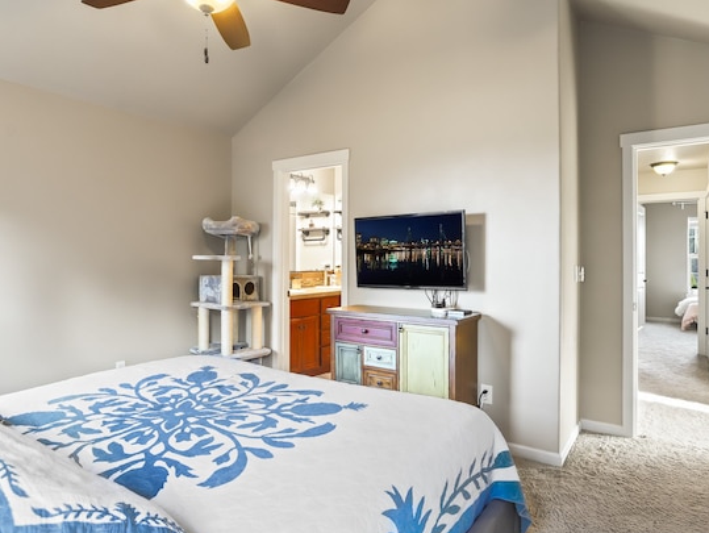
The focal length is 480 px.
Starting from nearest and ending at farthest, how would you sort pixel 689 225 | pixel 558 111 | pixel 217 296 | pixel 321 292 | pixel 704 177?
pixel 558 111, pixel 217 296, pixel 321 292, pixel 704 177, pixel 689 225

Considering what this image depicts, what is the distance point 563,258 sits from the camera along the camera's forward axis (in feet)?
10.1

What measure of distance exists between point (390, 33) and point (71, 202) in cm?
270

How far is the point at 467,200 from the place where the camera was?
10.9 ft

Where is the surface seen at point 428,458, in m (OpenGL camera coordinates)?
(0.22, -0.58, -1.47)

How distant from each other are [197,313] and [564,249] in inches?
123

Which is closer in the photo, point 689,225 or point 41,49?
point 41,49

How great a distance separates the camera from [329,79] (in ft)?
13.3

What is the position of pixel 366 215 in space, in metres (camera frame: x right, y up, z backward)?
(0.09, 0.41, -3.83)

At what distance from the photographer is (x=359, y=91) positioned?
12.7ft

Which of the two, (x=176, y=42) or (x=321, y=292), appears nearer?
(x=176, y=42)

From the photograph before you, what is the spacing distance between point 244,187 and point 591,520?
3765 mm

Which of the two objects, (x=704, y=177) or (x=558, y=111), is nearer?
(x=558, y=111)

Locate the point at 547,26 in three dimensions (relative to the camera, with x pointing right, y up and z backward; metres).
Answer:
(1.21, 1.50, -2.98)

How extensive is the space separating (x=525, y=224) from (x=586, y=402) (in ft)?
4.95

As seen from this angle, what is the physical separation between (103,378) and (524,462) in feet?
8.10

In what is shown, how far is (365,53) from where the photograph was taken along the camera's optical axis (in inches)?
152

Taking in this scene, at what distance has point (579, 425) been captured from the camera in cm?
359

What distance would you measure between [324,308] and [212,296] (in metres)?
1.35

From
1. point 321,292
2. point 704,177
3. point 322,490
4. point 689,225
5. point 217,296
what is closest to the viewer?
point 322,490

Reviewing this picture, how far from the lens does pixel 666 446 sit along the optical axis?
10.6 ft

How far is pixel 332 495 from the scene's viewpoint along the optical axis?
118 cm

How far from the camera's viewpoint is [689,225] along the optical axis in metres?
8.93
